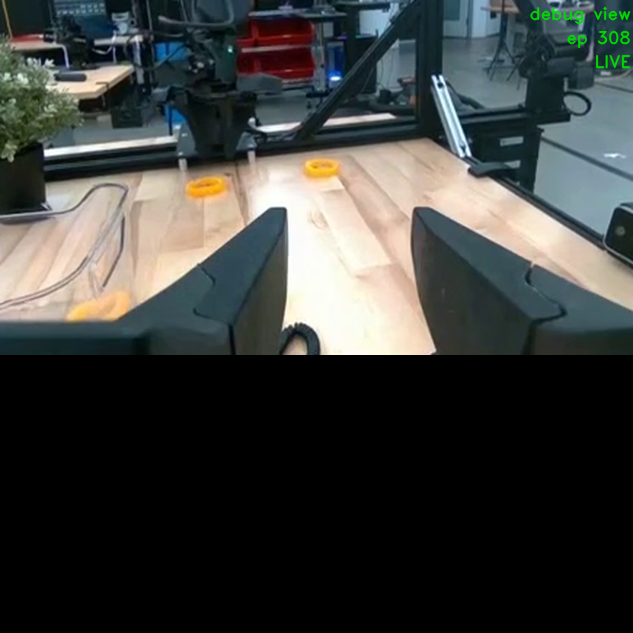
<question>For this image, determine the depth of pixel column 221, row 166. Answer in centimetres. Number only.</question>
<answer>74.4</answer>
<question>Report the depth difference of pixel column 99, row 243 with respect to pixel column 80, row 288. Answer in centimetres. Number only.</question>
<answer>8.2</answer>
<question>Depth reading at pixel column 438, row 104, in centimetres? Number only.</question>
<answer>78.2</answer>
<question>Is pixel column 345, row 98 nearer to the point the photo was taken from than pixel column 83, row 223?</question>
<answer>No</answer>
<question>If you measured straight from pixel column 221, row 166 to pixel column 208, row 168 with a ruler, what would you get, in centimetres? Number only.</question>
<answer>2.0</answer>
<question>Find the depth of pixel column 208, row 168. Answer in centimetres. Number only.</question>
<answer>74.1</answer>
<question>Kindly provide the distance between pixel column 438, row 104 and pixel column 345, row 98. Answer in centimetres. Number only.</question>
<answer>15.5</answer>
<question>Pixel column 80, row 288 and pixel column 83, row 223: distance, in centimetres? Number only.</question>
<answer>15.5</answer>
